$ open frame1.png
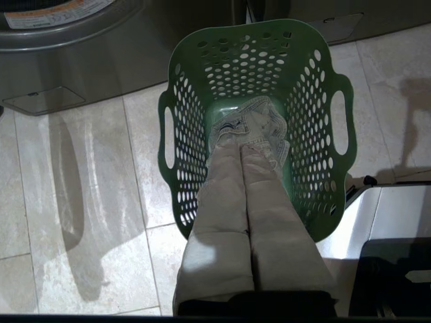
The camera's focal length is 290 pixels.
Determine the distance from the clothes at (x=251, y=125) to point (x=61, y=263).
61.6 cm
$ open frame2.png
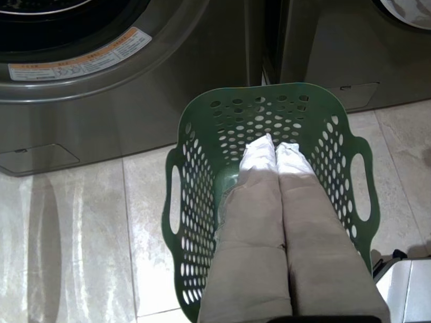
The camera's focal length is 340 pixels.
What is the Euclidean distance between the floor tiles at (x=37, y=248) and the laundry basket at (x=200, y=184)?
42.7 cm
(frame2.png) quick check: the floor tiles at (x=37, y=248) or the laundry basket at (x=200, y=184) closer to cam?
The laundry basket
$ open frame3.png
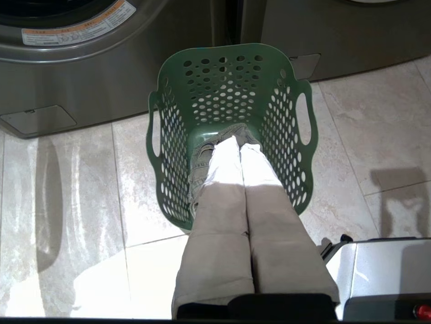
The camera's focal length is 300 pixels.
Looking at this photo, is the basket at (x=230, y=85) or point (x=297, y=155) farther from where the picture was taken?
The basket at (x=230, y=85)
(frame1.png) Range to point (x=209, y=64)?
60.3 cm
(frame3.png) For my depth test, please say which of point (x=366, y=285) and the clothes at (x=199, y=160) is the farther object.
The clothes at (x=199, y=160)
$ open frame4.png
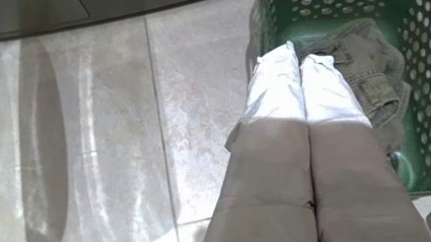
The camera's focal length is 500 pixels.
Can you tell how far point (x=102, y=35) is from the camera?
88.0 cm
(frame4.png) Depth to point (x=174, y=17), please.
88.6 cm
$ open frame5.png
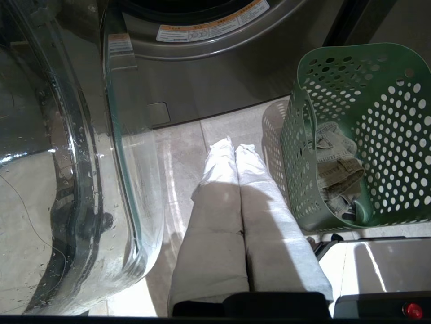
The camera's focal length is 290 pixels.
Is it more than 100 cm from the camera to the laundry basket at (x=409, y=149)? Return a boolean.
False
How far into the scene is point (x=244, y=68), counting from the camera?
71.7 cm
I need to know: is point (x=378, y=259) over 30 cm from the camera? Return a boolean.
True
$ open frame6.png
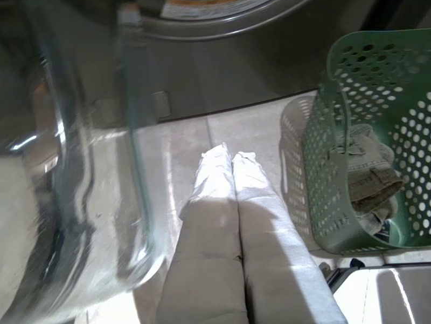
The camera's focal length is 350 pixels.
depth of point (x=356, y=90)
76.5 cm
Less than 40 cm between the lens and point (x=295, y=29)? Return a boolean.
False
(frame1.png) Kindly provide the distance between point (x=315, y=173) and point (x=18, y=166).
78.8 cm
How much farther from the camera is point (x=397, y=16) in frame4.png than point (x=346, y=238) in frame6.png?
21.8 cm
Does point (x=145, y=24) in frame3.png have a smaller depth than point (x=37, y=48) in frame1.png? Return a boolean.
False
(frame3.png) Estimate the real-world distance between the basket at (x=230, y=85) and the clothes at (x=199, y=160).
20.1 cm
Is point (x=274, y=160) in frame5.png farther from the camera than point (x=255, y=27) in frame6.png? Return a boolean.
True
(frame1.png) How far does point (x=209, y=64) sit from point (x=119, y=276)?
57.3 cm
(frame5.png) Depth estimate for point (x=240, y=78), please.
75.1 cm
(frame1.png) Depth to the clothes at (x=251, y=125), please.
69.1 cm
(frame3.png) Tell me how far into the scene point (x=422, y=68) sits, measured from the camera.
94.1 cm
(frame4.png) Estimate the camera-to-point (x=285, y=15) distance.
80.4 cm
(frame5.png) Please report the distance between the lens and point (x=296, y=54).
74.1 cm
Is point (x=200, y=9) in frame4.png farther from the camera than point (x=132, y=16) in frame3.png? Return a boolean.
True
